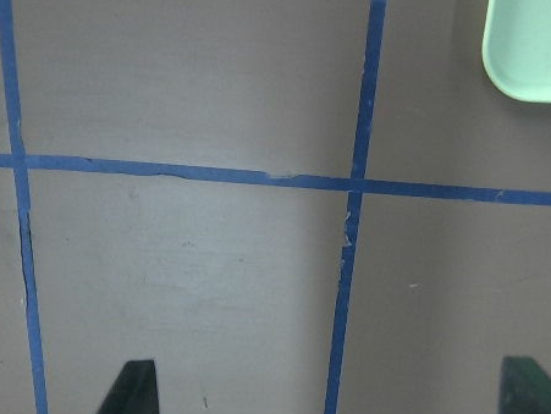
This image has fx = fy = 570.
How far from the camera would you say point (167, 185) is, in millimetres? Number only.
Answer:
410
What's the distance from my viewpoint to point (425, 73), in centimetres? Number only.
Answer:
37.8
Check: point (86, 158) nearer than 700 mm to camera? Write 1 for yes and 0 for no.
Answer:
1
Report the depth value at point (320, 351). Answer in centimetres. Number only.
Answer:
44.1
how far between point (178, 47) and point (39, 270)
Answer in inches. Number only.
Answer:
7.8
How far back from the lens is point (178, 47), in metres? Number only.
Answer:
0.383
